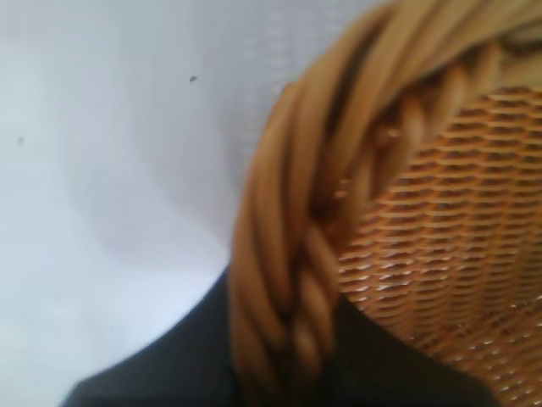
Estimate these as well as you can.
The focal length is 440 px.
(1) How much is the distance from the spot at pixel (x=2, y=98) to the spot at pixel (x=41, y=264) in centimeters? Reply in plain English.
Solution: Straight line: 7cm.
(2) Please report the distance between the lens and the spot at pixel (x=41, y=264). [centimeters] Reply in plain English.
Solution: About 18cm from the camera.
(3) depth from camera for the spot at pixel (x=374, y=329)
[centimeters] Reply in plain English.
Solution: 8cm.
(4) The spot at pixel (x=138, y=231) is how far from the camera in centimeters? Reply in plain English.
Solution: That's 19cm.
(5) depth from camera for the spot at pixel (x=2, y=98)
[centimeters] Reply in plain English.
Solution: Maybe 15cm.
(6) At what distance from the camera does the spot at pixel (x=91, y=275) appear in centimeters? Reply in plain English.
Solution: I'd estimate 19cm.
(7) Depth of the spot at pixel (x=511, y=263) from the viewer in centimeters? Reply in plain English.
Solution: Its depth is about 20cm.
